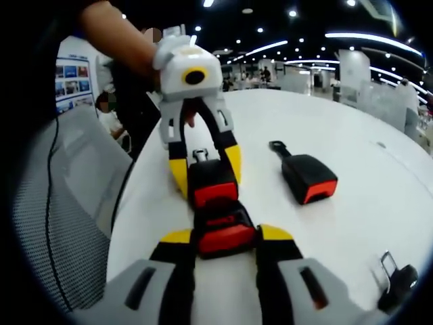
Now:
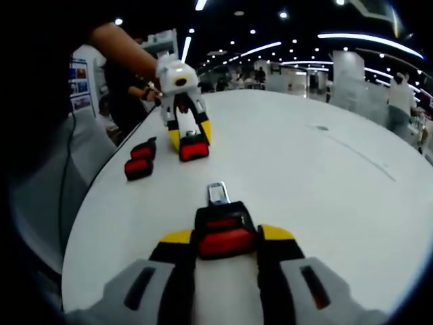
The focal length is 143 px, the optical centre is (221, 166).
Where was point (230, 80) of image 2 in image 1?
[235, 79]
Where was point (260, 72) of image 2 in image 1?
[265, 71]
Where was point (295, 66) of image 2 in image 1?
[299, 65]
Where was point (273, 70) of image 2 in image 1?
[277, 69]
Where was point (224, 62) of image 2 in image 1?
[229, 62]
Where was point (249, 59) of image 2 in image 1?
[253, 59]
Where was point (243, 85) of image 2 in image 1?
[250, 85]
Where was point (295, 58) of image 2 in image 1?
[300, 57]
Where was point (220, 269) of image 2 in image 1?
moved
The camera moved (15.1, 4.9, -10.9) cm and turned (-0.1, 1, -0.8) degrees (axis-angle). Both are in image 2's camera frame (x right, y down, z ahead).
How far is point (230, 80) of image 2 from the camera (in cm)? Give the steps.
In image 1: (235, 79)
Lens distortion: too large to triangulate
Depth by eye: about 502.5 cm
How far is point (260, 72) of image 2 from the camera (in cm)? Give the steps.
In image 1: (265, 71)
Lens distortion: too large to triangulate
Depth by eye: about 463.2 cm
